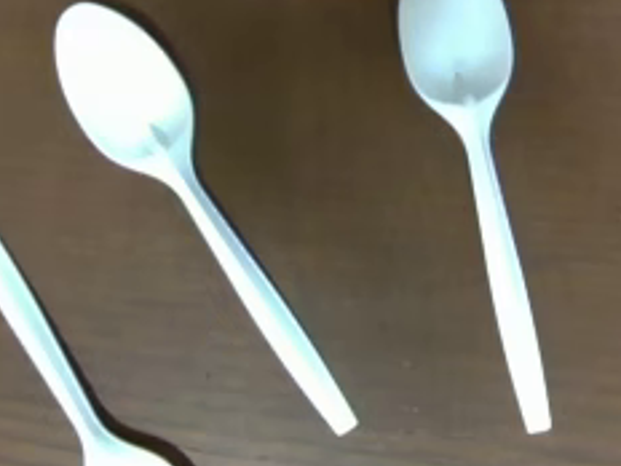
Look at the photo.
(1) How far back from the lens is the spot at (210,220)? A rough figure will do.
Solution: 30 cm.
(2) How far back from the lens is the spot at (46,432)? A rough figure will do.
Solution: 29 cm.
(3) How far back from the lens is the spot at (282,298)? A rough figure will do.
Solution: 30 cm.
(4) How far back from the lens is the spot at (547,41)? A rough figure will do.
Solution: 31 cm.
(5) How far back from the lens is the spot at (60,317)? A rough figure will do.
Solution: 30 cm.
(6) How far back from the lens is the spot at (290,100)? A rough figure will do.
Solution: 30 cm.
